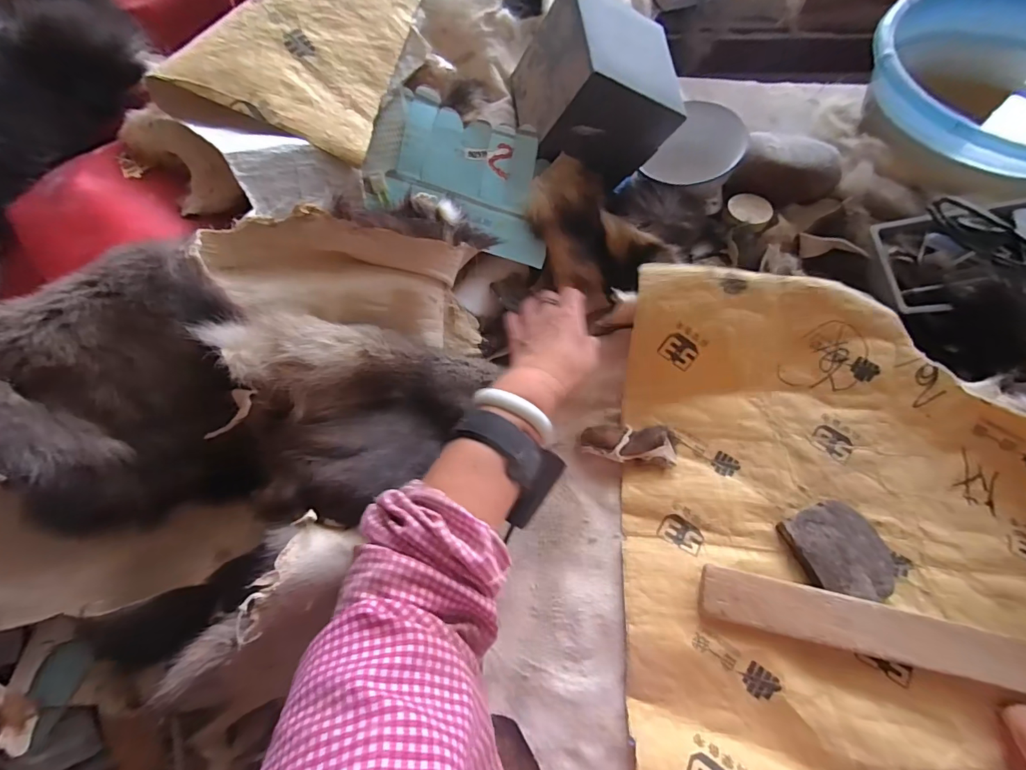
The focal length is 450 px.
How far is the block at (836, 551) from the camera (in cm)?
40.7
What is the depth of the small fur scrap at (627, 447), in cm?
45.7
